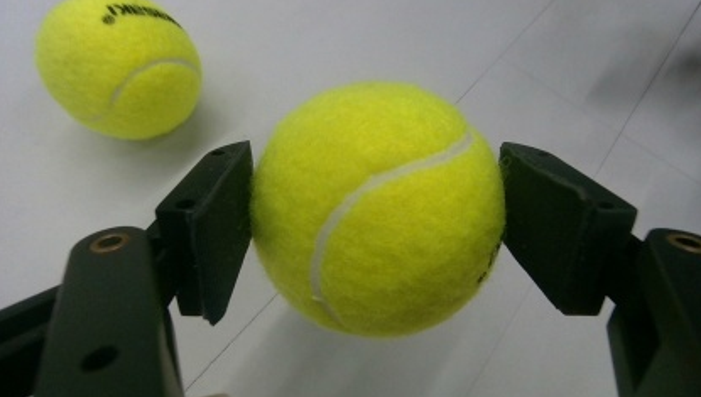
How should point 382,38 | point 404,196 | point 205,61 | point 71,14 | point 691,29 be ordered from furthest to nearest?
point 691,29
point 382,38
point 205,61
point 71,14
point 404,196

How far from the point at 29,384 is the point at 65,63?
0.437ft

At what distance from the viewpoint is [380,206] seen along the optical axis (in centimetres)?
7.8

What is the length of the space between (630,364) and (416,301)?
0.04 m

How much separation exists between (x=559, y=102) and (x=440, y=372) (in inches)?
7.59

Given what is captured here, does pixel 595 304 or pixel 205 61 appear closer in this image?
pixel 595 304

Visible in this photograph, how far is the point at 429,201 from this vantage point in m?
0.08

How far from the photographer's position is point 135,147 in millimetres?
190

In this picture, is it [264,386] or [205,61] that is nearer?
[264,386]

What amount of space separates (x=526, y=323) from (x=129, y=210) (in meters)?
0.20

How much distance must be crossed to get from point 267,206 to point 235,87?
0.15m

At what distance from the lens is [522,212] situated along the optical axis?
0.316ft

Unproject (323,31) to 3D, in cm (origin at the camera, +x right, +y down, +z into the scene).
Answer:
(-1.8, -11.3, 24.5)

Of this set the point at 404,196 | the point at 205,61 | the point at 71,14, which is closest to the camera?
the point at 404,196

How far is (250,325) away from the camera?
159 millimetres

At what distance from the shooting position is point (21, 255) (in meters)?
0.16

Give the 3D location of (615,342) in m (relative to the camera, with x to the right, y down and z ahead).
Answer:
(0.052, 0.028, 0.071)

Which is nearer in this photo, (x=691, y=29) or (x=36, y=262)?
(x=36, y=262)

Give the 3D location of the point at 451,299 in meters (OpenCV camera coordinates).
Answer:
(0.024, 0.024, 0.087)

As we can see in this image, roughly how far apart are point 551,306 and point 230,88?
210mm

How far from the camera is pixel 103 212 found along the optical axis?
17.2 centimetres

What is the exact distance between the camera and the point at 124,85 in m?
0.15

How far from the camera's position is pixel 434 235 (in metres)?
0.08
